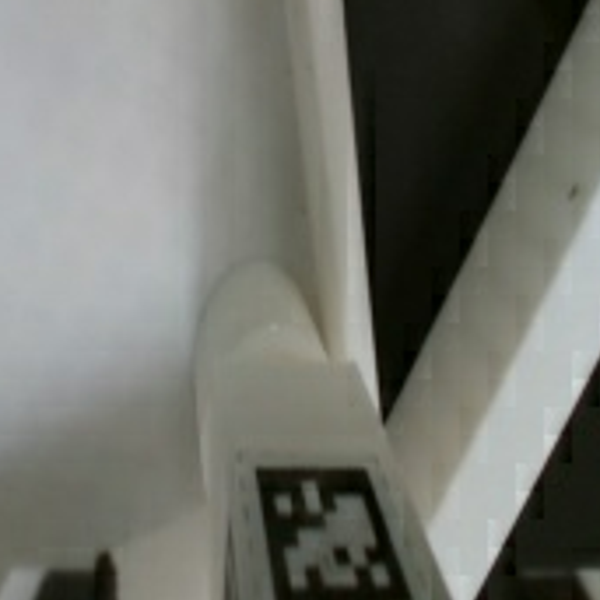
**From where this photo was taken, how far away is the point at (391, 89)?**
14.9cm

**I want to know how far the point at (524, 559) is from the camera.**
19.5cm

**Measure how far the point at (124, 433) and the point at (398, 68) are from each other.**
9.1cm

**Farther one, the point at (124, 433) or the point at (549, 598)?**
The point at (124, 433)

